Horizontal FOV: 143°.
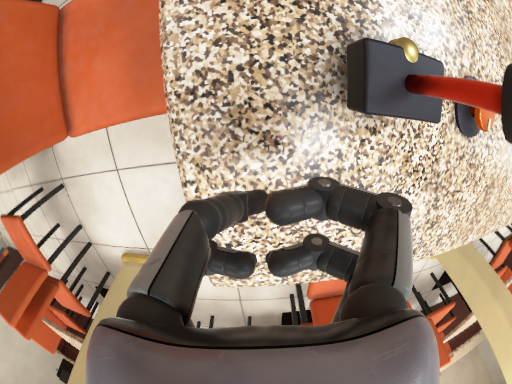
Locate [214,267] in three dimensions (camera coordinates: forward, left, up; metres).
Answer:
(0.105, 0.023, -0.041)

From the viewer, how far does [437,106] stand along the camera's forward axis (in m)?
0.117

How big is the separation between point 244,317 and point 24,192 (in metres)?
2.521

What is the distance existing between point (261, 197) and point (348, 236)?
18.2 centimetres

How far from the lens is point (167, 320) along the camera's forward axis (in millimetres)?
39

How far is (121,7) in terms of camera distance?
260 millimetres

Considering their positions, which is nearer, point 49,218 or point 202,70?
point 202,70

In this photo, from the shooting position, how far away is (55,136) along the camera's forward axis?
1.102 ft

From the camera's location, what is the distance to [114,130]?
34.60 inches

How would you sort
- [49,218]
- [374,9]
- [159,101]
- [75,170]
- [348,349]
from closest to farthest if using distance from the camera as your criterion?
[348,349]
[374,9]
[159,101]
[75,170]
[49,218]

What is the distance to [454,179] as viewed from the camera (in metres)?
0.208

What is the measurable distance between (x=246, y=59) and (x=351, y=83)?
92 millimetres

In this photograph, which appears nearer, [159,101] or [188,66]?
[188,66]

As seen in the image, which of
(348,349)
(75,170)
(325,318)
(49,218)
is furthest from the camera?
(49,218)

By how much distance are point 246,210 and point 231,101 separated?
0.366ft

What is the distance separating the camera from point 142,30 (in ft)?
0.984

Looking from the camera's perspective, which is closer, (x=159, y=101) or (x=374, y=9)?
(x=374, y=9)

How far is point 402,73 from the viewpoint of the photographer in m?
0.109

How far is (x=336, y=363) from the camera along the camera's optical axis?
2.2 centimetres

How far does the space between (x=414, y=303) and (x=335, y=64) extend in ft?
10.168

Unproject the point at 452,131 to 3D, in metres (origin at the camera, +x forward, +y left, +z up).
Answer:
(0.175, -0.263, 0.081)

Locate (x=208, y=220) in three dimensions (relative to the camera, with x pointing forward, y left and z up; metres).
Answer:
(0.079, 0.019, -0.011)

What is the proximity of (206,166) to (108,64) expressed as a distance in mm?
424
